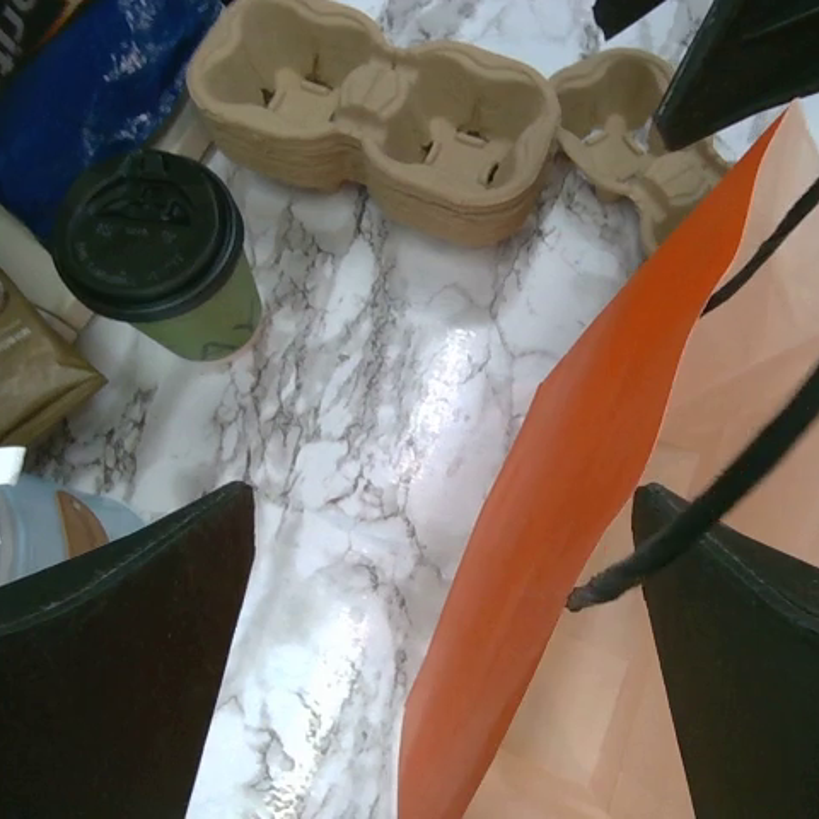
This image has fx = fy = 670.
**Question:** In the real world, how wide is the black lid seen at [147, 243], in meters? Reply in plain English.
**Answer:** The black lid seen at [147, 243] has a width of 0.088 m.

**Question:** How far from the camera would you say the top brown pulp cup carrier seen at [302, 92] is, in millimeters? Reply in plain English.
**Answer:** In camera coordinates, the top brown pulp cup carrier seen at [302, 92] has a depth of 432 mm.

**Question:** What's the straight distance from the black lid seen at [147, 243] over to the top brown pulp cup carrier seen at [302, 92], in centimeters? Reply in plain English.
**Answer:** The estimated distance from the top brown pulp cup carrier seen at [302, 92] to the black lid seen at [147, 243] is 17.9 cm.

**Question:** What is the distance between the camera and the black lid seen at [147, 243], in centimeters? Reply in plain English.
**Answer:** In this image, the depth of the black lid seen at [147, 243] is roughly 31.6 cm.

